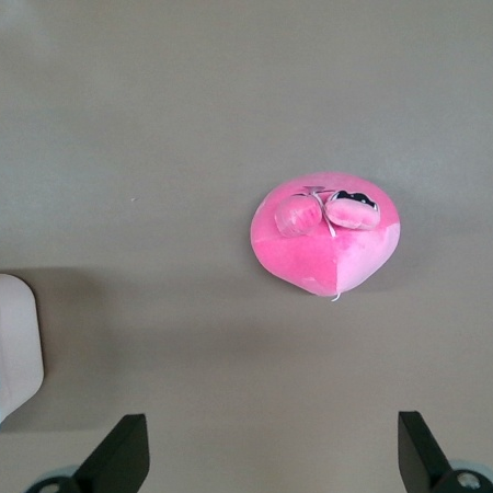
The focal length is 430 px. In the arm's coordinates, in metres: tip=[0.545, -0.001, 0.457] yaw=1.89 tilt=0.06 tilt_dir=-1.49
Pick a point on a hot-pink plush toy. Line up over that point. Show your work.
Hot-pink plush toy: at (324, 229)
Going straight down, the gripper lands at: (307, 284)
Offset right in the image ≈ 0.022 m
Offset up in the image ≈ 0.066 m
Image right, in the arm's axes = (cos(yaw), sin(yaw)) = (cos(1.89), sin(1.89)) = (-0.314, 0.949)
Image up, in the arm's axes = (-sin(yaw), cos(yaw)) = (-0.949, -0.314)
Move = offset right × image right + offset up × image up = 0.022 × (-0.314, 0.949) + 0.066 × (-0.949, -0.314) = (-0.070, 0.000) m
New position = tip + move = (0.545, -0.001) + (-0.070, 0.000) = (0.475, -0.001) m
Distance to move = √((-0.070)² + 0.000²) = 0.070 m
Lined up already (within 0.02 m)? 0.070 ≥ 0.02, so no
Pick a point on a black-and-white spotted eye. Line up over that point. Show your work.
Black-and-white spotted eye: at (360, 197)
Going straight down, the gripper lands at: (307, 284)
Offset right in the image ≈ 0.060 m
Offset up in the image ≈ 0.099 m
Image right, in the arm's axes = (cos(yaw), sin(yaw)) = (cos(1.89), sin(1.89)) = (-0.314, 0.949)
Image up, in the arm's axes = (-sin(yaw), cos(yaw)) = (-0.949, -0.314)
Move = offset right × image right + offset up × image up = 0.060 × (-0.314, 0.949) + 0.099 × (-0.949, -0.314) = (-0.113, 0.026) m
New position = tip + move = (0.545, -0.001) + (-0.113, 0.026) = (0.432, 0.025) m
Distance to move = √((-0.113)² + 0.026²) = 0.116 m
Lined up already (within 0.02 m)? 0.116 ≥ 0.02, so no
